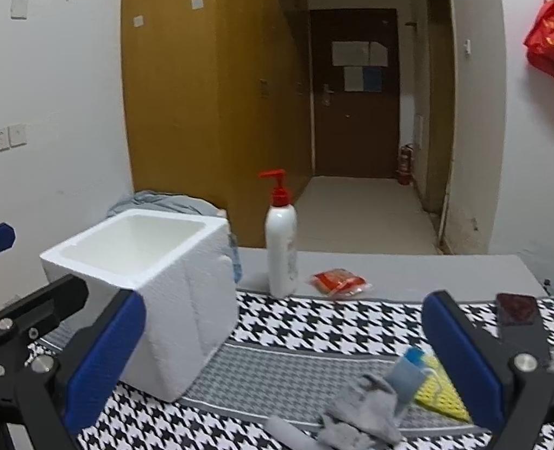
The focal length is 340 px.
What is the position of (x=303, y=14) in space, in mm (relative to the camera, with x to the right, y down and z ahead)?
(283, -2284, 3108)

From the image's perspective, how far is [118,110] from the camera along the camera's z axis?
156.9 centimetres

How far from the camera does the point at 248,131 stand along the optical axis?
1.888m

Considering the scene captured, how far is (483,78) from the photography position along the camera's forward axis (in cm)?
127.2

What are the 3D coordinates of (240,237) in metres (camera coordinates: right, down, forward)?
(-0.207, 0.072, 1.879)

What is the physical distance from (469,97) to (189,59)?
1.490m

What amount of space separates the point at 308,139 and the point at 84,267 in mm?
3625

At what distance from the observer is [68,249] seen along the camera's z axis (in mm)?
351

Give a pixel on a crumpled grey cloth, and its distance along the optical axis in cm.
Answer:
[361, 416], 27.7 cm

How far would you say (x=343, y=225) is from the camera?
2.701 meters

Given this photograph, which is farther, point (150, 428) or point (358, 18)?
point (358, 18)

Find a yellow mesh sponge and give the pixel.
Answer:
[437, 392]

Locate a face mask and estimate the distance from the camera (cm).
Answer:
(407,375), 27.3 cm

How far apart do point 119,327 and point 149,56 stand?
1.751m

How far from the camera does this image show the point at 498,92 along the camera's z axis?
110.2 cm

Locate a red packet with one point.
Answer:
(339,281)

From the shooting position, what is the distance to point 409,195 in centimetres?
328.2

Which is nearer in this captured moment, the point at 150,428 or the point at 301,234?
the point at 150,428

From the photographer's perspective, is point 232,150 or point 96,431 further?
point 232,150

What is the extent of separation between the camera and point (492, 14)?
1.000m

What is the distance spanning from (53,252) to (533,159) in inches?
61.81

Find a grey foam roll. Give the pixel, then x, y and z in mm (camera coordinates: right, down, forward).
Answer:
[304, 441], at (25, 207, 269)

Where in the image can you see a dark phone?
[517,308]
